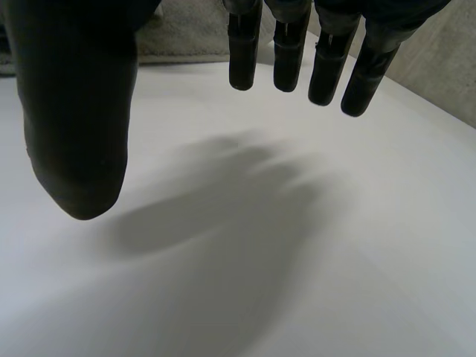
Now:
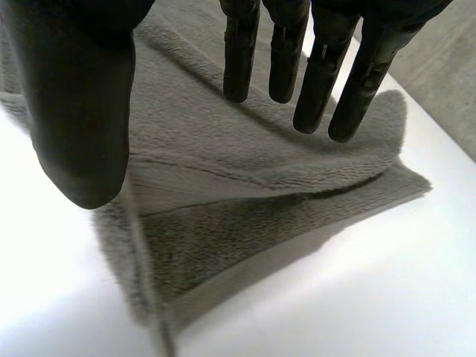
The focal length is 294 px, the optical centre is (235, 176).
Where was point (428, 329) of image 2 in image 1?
out of view
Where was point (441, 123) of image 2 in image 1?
[446, 108]
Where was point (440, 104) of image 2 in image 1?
[440, 91]
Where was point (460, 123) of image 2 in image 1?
[466, 105]
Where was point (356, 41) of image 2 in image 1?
hidden
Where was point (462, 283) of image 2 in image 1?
out of view
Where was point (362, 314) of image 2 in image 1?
out of view
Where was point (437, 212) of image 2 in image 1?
out of view
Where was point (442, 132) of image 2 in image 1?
[451, 117]
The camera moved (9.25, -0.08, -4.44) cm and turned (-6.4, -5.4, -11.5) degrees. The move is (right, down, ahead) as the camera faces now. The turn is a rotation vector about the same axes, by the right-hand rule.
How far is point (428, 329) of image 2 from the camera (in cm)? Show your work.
In image 1: out of view, so can't triangulate
Depth by eye ≈ 28.5 cm
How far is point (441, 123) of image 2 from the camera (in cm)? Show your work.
In image 1: (446, 108)
Lens distortion: small
With the camera's turn undone = (446, 108) rotated by (6.4, 5.4, 11.5) degrees = (512, 117)
Shift in x = 512 - 441 = 71 px
Pixels from centre = 512 - 235 = 277 px
Depth = (focal length · move right - pixels from centre · move ahead) / shift = (294 · 9.25 - 277 · (-4.44)) / 71 = (2719.5 - (-1229.88)) / 71 = 3949.38 / 71 = 55.6 cm
